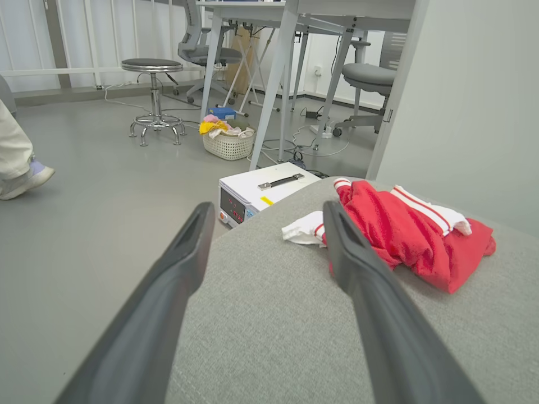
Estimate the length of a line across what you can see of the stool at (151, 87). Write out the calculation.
True span: about 39.7 cm
Opposite edges: (151, 58), (153, 129)
Apparent span = sqrt((153 - 151)^2 + (129 - 58)^2) = 71 px
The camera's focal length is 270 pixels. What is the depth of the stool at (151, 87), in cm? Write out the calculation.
Distance from the camera = focal length * true span / apparent span = 270 * 39.7 / 71 = 151.0 cm
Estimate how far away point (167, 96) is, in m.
2.807
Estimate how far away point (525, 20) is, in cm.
49.5
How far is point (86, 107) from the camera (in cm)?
237.8
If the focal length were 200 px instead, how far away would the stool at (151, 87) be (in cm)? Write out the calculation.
Distance from the camera = focal length * true span / apparent span = 200 * 39.7 / 71 = 111.8 cm
